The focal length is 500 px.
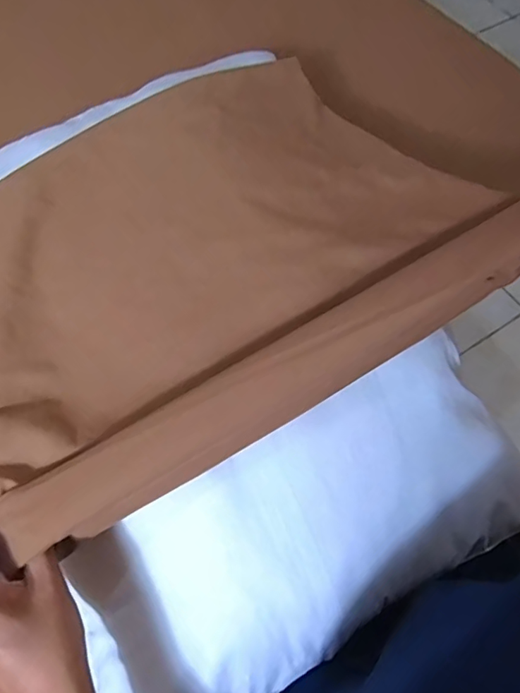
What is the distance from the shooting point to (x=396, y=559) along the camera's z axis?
1.256 feet

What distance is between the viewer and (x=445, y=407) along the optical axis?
0.434m

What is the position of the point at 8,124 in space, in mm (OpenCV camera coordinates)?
(-406, -357, 819)

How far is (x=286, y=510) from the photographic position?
358 millimetres

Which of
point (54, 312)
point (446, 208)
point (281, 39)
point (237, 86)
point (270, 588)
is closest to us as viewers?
point (270, 588)

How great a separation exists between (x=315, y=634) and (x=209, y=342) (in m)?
0.233

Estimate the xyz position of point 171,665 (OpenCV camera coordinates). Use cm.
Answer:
(-6.3, 22.8, 34.3)

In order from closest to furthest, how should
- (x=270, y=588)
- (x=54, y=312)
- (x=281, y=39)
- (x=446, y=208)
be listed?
(x=270, y=588) < (x=54, y=312) < (x=446, y=208) < (x=281, y=39)

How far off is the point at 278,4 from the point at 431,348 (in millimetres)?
818

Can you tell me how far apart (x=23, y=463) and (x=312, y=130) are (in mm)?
409

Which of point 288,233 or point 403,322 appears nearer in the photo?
point 403,322

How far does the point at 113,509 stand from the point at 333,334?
194 mm

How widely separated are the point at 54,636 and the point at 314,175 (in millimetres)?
415

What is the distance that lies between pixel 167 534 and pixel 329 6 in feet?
2.994

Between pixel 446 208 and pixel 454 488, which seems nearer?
pixel 454 488

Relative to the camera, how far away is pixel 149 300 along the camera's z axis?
0.410m

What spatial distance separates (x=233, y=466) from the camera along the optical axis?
0.358m

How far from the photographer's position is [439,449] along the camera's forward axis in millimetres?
418

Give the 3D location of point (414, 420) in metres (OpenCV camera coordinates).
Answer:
(0.127, 0.062, 0.412)

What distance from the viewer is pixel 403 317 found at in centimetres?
37.7

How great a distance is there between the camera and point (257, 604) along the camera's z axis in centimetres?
34.8

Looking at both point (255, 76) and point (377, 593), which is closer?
point (377, 593)

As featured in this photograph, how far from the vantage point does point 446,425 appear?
430 mm
